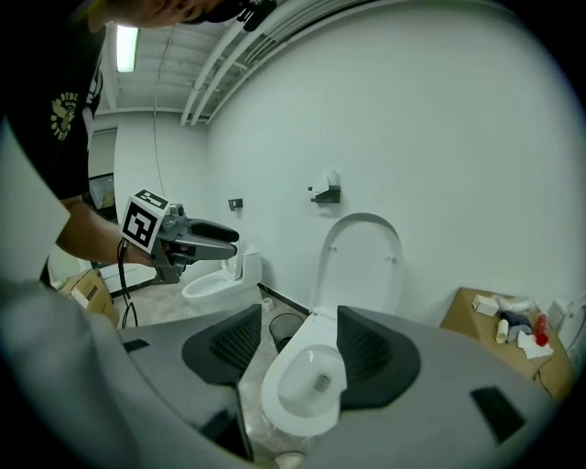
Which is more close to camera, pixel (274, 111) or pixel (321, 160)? pixel (321, 160)
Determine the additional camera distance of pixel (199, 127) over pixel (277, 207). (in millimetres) 641 mm
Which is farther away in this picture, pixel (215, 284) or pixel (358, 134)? pixel (215, 284)
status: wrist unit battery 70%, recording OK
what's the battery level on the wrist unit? 70%
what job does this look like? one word Cleaning
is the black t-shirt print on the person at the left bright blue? No, it's yellowish.
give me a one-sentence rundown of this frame A gripper's dark jaws point toward a white toilet with its lid up, while a person at the left holds another gripper with a black-and-white marker cube in a white-walled room with a second toilet behind.
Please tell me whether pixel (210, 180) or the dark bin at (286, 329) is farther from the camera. pixel (210, 180)
